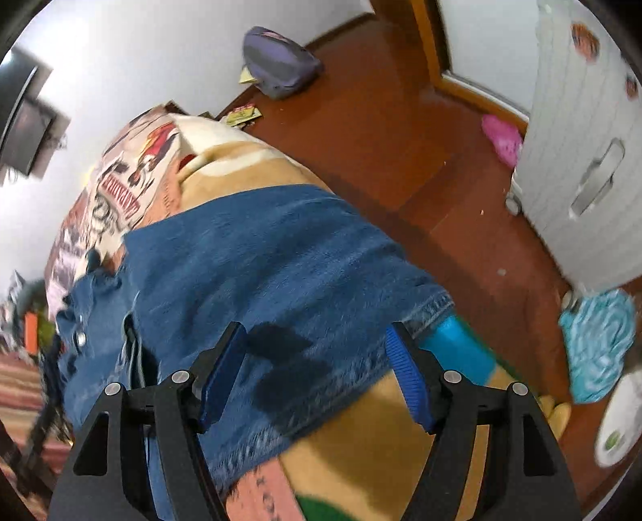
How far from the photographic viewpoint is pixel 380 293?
0.14m

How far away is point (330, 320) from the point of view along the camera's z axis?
127 mm

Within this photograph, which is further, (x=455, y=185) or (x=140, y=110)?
(x=140, y=110)

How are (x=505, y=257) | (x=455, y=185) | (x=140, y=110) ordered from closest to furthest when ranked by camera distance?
(x=505, y=257)
(x=455, y=185)
(x=140, y=110)

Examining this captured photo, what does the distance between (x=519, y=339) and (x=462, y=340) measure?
55.3 cm

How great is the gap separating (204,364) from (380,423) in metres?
0.08

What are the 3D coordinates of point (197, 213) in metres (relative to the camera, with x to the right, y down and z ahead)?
(-0.092, -0.036, 0.168)

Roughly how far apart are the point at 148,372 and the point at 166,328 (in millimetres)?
59

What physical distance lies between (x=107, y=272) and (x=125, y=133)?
522 mm

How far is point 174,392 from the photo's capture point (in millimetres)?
58

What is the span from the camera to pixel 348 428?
0.10 m

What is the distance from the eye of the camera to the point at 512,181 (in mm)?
454

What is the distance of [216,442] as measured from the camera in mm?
98

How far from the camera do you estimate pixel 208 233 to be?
6.16 inches

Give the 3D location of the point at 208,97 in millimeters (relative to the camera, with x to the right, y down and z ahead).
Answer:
(-649, -961, 1115)

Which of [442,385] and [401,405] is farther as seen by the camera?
[401,405]

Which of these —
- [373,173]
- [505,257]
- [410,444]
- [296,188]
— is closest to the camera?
[410,444]

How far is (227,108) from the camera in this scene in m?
1.24

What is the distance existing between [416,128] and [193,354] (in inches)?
35.37

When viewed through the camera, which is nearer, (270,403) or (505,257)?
(270,403)

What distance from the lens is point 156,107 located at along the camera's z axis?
55.6cm

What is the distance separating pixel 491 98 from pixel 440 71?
20.8cm

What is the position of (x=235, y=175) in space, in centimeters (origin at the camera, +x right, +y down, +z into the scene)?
(-7.9, -7.9, 21.2)
